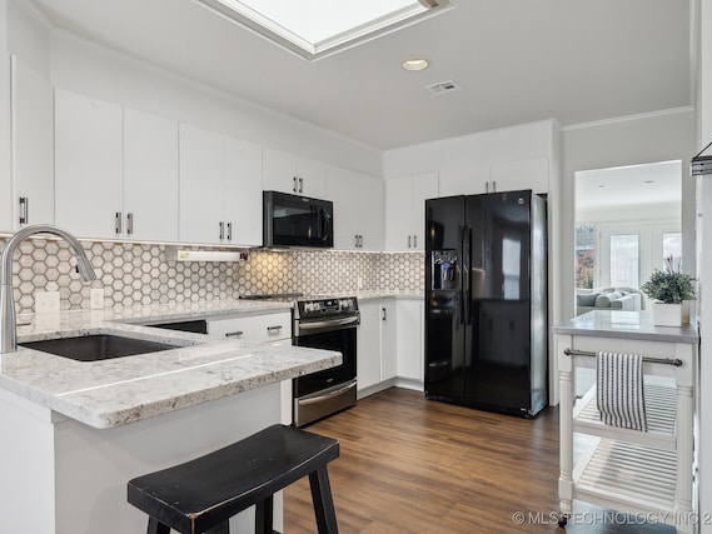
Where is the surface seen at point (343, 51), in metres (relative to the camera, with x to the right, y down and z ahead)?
(-0.07, -1.23, 2.63)

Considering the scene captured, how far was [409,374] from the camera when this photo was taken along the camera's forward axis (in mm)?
4487

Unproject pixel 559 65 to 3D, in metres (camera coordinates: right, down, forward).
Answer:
(1.26, -1.25, 2.91)

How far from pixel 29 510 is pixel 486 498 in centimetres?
207

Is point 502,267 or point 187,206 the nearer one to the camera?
point 187,206

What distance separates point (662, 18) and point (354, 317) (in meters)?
2.74

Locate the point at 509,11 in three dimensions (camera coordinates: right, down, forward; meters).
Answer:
(0.75, -1.25, 2.27)

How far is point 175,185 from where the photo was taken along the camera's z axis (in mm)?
2875

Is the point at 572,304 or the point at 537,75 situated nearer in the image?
the point at 537,75

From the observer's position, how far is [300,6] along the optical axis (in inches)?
85.7

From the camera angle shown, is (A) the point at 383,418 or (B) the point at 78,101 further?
(A) the point at 383,418

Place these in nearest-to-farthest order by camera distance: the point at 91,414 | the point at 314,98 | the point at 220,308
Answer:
the point at 91,414
the point at 220,308
the point at 314,98

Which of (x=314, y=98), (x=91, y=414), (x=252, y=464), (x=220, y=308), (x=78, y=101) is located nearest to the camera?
(x=91, y=414)

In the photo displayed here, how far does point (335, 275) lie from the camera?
4.59m

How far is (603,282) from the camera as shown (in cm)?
947

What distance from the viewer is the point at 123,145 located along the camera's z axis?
8.54 feet

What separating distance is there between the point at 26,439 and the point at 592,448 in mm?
2608

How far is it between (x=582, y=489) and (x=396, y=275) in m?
3.13

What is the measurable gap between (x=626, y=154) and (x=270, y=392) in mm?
3814

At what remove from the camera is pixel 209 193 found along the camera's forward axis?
10.1 ft

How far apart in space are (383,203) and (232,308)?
8.01ft

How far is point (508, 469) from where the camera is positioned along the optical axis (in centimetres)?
272

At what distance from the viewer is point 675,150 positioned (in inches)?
148
